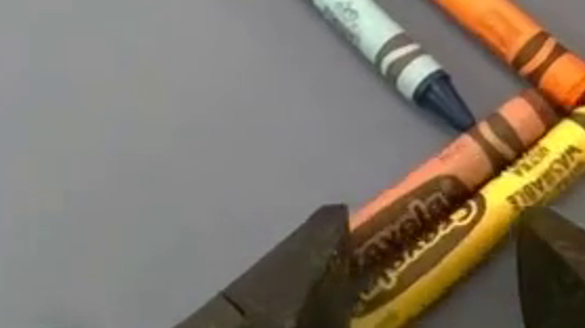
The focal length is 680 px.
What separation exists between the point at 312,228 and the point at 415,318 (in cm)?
2.7

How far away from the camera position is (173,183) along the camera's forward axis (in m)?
0.131

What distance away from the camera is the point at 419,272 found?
0.107 meters

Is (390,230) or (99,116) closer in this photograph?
(390,230)

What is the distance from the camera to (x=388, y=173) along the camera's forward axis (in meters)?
0.120

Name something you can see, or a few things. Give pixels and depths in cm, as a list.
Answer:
- yellow crayon (543, 162): 10.6 cm
- brown crayon (438, 194): 11.0 cm

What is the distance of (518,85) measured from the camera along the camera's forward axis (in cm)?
11.8

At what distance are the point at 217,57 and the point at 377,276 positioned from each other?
57 mm

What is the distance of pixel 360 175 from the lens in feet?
0.397

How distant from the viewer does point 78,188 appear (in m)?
0.137

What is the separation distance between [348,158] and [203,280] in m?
0.033

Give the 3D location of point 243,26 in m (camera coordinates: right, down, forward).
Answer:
(-0.010, -0.028, 0.140)

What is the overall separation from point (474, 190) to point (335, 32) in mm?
43

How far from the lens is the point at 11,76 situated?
0.502 feet

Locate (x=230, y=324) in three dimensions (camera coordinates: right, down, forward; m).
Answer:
(-0.006, 0.016, 0.070)

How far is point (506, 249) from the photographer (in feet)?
0.357

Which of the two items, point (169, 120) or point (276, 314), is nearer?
point (276, 314)

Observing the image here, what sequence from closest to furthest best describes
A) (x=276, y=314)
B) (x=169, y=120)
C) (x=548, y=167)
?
(x=276, y=314)
(x=548, y=167)
(x=169, y=120)
